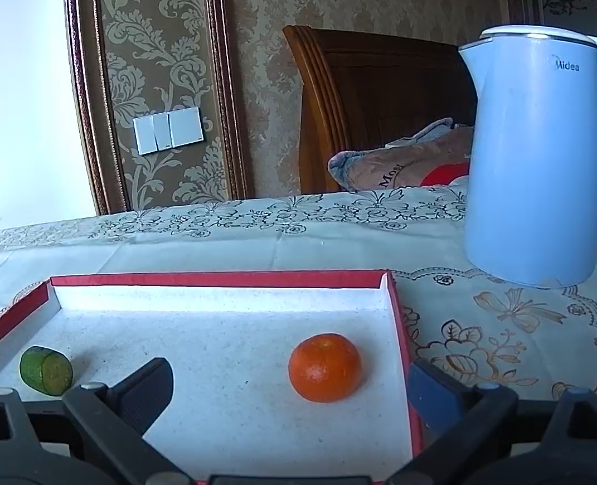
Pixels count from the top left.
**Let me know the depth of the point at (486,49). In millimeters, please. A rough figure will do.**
About 313 mm from the camera.

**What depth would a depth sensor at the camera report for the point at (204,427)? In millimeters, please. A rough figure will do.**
Around 220 mm.

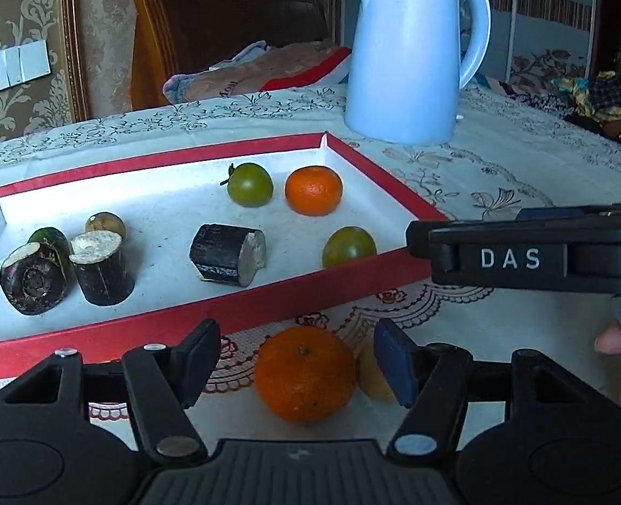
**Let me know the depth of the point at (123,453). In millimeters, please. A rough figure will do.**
About 56 mm from the camera.

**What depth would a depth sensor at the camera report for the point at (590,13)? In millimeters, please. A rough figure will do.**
Around 2350 mm.

